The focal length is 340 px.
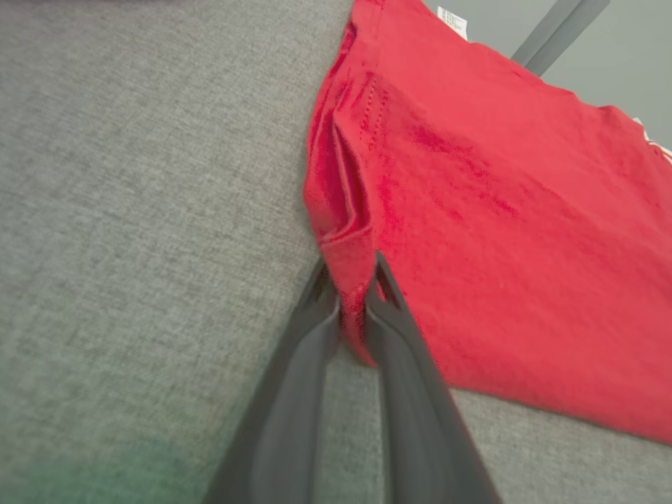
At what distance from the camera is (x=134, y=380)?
76mm

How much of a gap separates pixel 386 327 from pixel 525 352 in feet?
0.210

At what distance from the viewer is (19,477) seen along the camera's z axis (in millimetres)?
63

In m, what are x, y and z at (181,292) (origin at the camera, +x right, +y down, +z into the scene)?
(-0.039, 0.010, 0.087)

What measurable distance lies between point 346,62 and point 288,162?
6.6 centimetres

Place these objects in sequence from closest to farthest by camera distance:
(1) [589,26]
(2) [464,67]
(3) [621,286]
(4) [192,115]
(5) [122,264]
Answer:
(5) [122,264] → (4) [192,115] → (3) [621,286] → (2) [464,67] → (1) [589,26]

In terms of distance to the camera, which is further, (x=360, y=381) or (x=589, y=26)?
(x=589, y=26)

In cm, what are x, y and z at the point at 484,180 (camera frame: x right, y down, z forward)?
(6.2, -3.0, 14.1)

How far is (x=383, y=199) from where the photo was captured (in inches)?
4.71

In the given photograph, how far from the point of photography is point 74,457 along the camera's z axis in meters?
0.067

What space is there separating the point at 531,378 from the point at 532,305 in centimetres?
2.7

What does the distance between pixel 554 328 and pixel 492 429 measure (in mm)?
45

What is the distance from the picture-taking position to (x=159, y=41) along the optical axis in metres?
0.123

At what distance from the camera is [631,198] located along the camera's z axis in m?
0.198

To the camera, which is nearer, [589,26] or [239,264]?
[239,264]

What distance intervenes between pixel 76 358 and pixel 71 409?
1.0cm

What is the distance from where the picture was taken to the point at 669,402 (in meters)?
0.123

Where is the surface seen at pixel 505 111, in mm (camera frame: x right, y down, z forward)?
(97, -81, 192)

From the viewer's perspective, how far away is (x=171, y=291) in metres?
0.086

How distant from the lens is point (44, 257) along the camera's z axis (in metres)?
0.080

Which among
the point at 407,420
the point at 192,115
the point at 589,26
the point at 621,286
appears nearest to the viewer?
the point at 407,420

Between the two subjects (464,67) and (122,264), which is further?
(464,67)

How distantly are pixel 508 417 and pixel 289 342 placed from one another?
7.6cm
